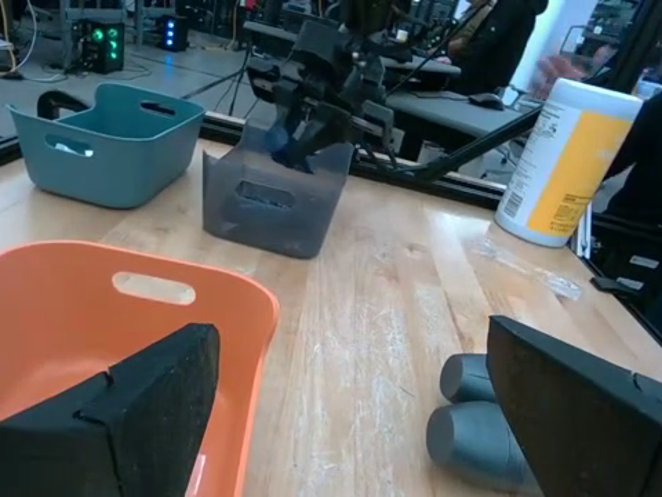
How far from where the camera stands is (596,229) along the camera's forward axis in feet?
2.429

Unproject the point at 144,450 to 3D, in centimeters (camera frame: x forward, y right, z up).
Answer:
(6.7, -2.9, -3.1)

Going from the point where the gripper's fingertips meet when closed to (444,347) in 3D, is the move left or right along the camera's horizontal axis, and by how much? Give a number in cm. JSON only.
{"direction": "right", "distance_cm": 9.0}

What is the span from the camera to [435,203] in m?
0.702

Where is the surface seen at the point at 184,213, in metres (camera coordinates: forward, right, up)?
(0.477, -0.160, 0.038)

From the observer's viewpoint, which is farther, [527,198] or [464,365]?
[527,198]

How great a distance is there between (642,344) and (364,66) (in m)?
0.411

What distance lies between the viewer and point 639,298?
2.599 feet

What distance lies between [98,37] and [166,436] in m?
5.049

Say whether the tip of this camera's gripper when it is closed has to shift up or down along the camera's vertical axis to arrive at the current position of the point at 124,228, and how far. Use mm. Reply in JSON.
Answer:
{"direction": "up", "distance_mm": 39}

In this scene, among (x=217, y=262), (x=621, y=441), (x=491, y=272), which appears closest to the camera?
(x=621, y=441)

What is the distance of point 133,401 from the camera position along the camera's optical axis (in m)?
0.064

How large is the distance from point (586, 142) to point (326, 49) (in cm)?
36.1

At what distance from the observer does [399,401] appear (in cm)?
30.9

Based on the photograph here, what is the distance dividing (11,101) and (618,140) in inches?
154.03

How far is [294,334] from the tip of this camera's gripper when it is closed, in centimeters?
24.2

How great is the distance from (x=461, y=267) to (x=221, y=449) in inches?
14.39

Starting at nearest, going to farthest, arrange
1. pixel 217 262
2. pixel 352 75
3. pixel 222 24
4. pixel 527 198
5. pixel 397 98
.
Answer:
1. pixel 217 262
2. pixel 352 75
3. pixel 527 198
4. pixel 397 98
5. pixel 222 24

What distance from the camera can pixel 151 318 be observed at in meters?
0.261

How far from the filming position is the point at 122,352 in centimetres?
26.8

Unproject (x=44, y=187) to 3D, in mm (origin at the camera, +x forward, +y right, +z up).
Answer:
(436, -290, 62)

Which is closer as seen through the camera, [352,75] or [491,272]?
[352,75]

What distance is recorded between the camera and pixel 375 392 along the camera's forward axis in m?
0.312

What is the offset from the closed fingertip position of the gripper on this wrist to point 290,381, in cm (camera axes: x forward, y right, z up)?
(19.1, -3.3, -7.0)

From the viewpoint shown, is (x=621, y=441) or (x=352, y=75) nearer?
(x=621, y=441)

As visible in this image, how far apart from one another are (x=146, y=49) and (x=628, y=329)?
554.8cm

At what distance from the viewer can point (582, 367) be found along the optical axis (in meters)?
0.077
